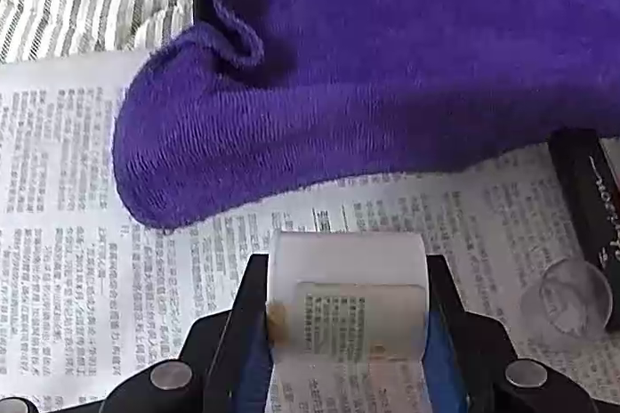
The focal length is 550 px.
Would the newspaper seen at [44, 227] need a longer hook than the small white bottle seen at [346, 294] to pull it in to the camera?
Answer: yes
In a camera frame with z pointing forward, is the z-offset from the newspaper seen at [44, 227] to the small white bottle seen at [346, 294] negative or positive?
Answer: negative
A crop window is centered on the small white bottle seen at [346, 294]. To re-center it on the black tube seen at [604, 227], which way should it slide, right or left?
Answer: right
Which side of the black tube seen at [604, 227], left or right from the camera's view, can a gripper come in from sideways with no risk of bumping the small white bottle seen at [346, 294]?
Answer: right
